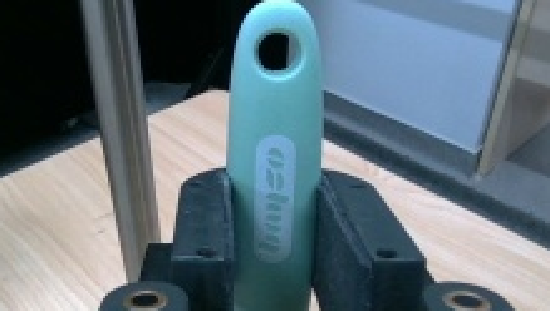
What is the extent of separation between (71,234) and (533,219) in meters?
1.343

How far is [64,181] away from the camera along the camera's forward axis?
61.5 cm

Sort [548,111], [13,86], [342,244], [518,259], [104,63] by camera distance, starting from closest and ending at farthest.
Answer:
[342,244] < [104,63] < [518,259] < [13,86] < [548,111]

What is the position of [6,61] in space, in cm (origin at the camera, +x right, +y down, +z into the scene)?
(-72.5, -25.5, 142.3)

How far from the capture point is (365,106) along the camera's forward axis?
1876 millimetres

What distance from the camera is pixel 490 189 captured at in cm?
164.3

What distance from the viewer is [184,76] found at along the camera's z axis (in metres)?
1.824

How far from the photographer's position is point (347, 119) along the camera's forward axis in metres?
1.952

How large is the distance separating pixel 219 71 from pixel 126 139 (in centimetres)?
152.1

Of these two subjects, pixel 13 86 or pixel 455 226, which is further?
pixel 13 86

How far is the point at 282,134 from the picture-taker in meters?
0.096

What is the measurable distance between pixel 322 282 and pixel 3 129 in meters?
1.600

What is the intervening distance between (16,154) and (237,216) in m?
1.634

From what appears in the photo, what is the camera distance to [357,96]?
1.882m

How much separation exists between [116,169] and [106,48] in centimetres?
5.1

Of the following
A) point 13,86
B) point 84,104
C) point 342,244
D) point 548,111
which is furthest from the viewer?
point 548,111

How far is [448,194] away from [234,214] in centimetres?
159.8

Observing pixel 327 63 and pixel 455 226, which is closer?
pixel 455 226

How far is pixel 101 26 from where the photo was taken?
18.0 cm

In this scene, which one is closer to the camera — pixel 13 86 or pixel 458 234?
pixel 458 234

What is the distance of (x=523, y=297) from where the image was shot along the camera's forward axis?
0.486 m

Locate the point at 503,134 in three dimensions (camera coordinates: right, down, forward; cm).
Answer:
(66.0, -6.0, 165.5)

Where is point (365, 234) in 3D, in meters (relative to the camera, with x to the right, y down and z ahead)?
(0.013, 0.012, 0.082)
